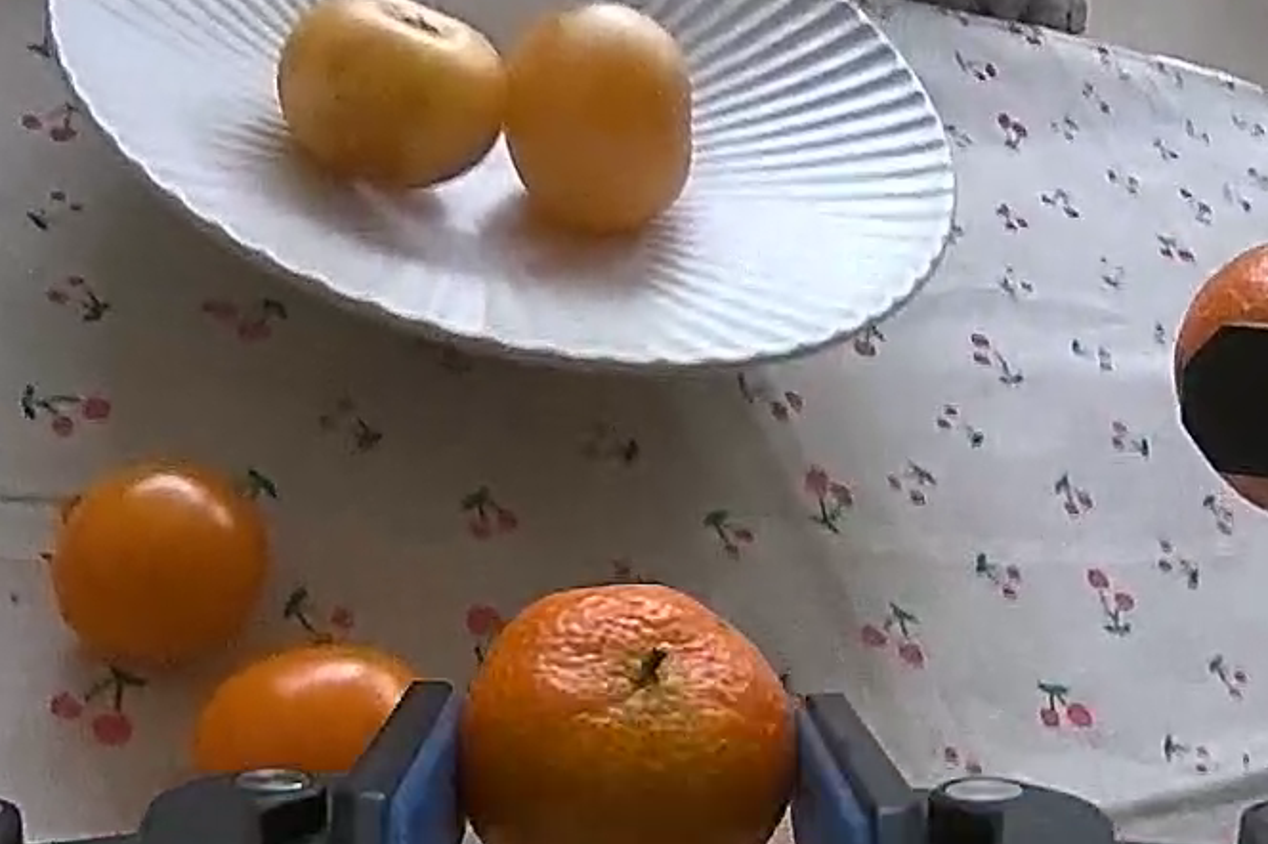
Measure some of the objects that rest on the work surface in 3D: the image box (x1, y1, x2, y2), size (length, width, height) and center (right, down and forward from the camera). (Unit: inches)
- orange tomato: [52, 462, 267, 668], [1.3, 1.1, 1.0], [-3.1, 1.0, 8.8] in

